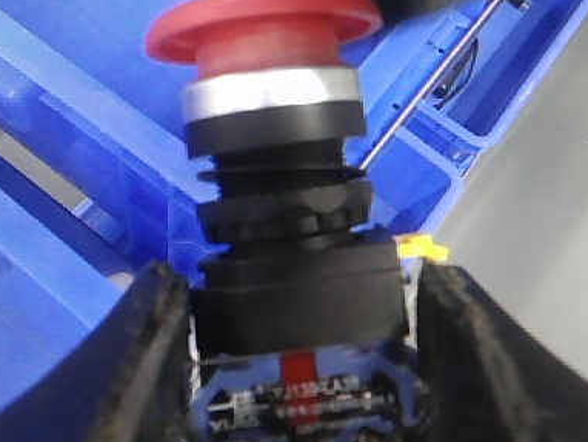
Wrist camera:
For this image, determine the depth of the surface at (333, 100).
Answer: It's about 11.4 centimeters away.
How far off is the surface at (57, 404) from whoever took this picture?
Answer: It's about 7.7 centimeters away.
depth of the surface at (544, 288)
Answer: Estimated at 142.9 centimeters.
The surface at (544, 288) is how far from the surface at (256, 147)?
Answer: ~140.3 centimeters
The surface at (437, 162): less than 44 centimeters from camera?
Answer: no
